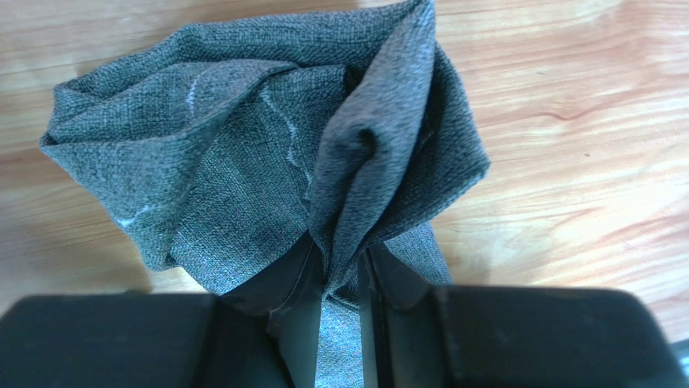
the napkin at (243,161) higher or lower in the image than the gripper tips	higher
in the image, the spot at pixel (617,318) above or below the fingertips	below
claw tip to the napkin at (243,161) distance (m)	0.050
